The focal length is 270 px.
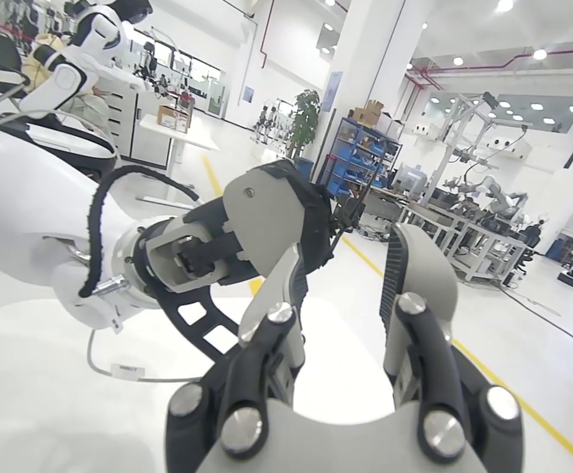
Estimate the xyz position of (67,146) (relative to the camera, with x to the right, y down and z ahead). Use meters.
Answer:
(-1.633, -0.691, 2.524)

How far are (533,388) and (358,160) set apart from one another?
169.51 inches

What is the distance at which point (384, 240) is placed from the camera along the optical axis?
3.911 m

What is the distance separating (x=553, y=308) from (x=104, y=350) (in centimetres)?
528.3

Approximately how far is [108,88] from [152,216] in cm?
148.0

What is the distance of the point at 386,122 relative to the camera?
4790 millimetres

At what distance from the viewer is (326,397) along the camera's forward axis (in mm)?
453

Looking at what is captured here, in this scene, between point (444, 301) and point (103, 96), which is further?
point (103, 96)

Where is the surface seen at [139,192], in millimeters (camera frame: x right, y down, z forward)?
(-1273, -388, 2779)

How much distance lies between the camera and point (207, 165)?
14.378 ft

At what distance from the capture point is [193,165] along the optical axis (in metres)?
4.136

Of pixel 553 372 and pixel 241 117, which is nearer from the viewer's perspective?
pixel 553 372

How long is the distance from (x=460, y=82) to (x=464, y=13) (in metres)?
1.685

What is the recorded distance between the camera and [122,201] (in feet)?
8.344

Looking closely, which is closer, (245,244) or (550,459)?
(245,244)

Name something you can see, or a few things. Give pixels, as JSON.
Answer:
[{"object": "white table", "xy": [32, 425]}, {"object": "thin black zip tie", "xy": [355, 206]}]

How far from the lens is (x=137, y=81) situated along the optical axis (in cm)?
255.2

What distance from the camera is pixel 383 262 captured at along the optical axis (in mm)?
3145
